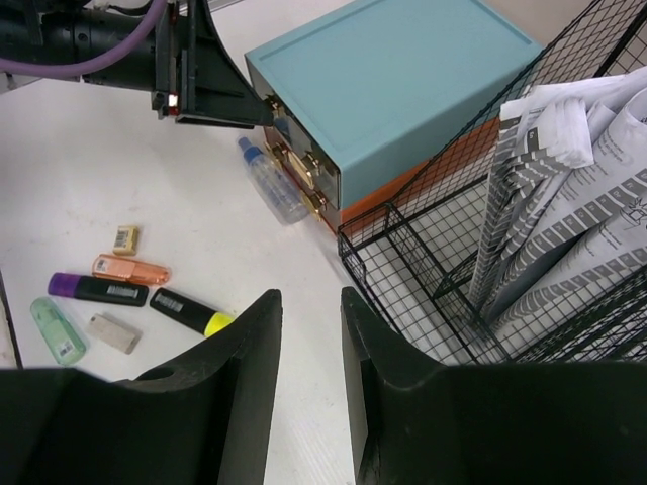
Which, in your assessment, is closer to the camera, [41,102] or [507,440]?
[507,440]

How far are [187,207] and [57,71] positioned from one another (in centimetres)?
21.5

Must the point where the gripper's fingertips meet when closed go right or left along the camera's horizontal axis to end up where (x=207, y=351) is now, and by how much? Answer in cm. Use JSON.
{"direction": "left", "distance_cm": 2.1}

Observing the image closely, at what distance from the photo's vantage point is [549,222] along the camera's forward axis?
0.246m

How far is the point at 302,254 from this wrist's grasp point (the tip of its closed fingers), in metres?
0.299

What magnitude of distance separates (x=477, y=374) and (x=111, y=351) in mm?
452

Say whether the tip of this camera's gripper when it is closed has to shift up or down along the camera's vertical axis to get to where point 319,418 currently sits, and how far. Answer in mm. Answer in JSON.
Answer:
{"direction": "down", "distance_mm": 145}

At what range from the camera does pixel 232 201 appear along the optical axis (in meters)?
0.478

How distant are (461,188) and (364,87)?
188 millimetres

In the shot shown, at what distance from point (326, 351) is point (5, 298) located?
360 millimetres

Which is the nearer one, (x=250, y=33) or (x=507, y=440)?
(x=507, y=440)

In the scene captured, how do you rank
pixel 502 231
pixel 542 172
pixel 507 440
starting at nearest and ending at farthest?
pixel 507 440, pixel 542 172, pixel 502 231

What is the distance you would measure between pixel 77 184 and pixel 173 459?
1.764ft

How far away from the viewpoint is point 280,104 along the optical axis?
1.184 ft

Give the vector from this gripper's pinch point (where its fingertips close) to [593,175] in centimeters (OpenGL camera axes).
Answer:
(15.2, 5.7, -6.7)

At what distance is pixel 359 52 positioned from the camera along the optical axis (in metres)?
0.370

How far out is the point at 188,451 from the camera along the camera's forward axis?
0.057 meters

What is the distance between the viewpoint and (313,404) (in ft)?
1.252

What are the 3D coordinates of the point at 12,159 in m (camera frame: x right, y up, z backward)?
(-0.408, 0.113, -0.515)

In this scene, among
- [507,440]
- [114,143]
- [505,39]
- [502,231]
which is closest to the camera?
[507,440]

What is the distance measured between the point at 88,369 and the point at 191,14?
13.64 inches

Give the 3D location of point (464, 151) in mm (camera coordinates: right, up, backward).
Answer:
(150, 102, -429)

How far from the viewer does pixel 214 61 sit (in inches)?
12.75

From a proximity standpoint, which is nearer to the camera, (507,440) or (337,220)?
(507,440)

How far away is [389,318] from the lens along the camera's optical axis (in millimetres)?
409

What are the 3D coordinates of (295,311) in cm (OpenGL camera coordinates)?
(-3.1, -7.0, -42.0)

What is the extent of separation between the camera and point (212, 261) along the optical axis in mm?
447
